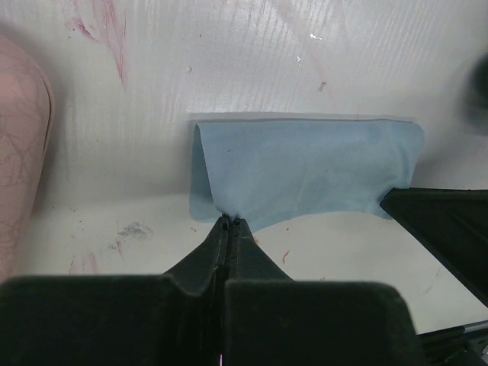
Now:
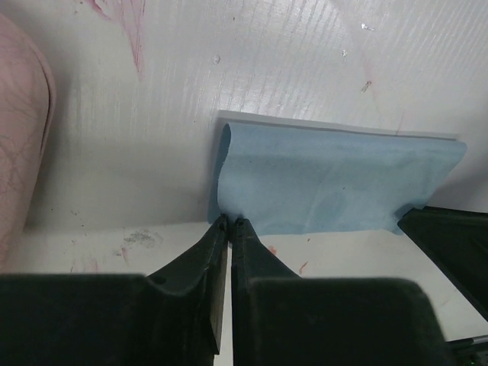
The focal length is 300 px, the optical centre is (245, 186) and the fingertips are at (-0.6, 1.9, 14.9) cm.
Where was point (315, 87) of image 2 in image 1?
[276, 89]
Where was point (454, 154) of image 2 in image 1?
[416, 133]
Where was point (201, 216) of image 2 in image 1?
[185, 209]
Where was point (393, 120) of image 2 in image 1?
[351, 112]
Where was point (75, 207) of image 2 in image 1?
[73, 203]
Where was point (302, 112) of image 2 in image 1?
[267, 111]
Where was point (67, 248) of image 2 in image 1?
[67, 243]
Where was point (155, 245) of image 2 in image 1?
[146, 238]
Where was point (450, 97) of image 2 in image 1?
[398, 91]
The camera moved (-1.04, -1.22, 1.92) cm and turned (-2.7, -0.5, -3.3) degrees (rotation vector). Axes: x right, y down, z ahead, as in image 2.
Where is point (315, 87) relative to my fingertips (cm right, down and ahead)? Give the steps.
Match in image 1: (276, 89)
Lens distortion: small
Corrected for the turn = (276, 89) rotated by (2.7, 0.5, 3.3) degrees = (285, 75)
Shift in x = 285 − 315 = -30 px
Pixels from centre = 285 − 245 = 40 px
Depth = (focal length × move right − pixels from centre × move ahead) / shift = (300 × (-1.04) − 40 × 1.92) / (-30) = (-312 − 76.8) / (-30) = -388.8 / (-30) = 13.0 cm
Right of the camera = (x − centre x) × depth / focal length = (315 − 245) × 13.0 / 300 = 3.0 cm
Down from the camera = (y − centre y) × depth / focal length = (87 − 186) × 13.0 / 300 = -4.3 cm
Offset = (right, down, depth) − fingertips = (3.0, -4.3, 13.0) − (-0.6, 1.9, 14.9) = (3.6, -6.2, -1.9) cm
Is that point where the fingertips would close? no
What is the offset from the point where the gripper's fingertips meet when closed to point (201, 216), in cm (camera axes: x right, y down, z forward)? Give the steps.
Match in image 1: (185, 209)
Lens distortion: small
Corrected for the turn = (185, 209) rotated by (2.7, 0.5, 3.3) degrees = (187, 191)
Shift in y = 191 − 216 = -25 px
Pixels from centre = 191 − 186 = 5 px
Depth = (focal length × move down − pixels from centre × move ahead) / shift = (300 × (-1.22) − 5 × 1.92) / (-25) = (-366 − 9.6) / (-25) = -375.6 / (-25) = 15.0 cm
Right of the camera = (x − centre x) × depth / focal length = (201 − 245) × 15.0 / 300 = -2.2 cm
Down from the camera = (y − centre y) × depth / focal length = (216 − 186) × 15.0 / 300 = 1.5 cm
Offset = (right, down, depth) − fingertips = (-2.2, 1.5, 15.0) − (-0.6, 1.9, 14.9) = (-1.6, -0.4, 0.1) cm
Is that point where the fingertips would close? yes
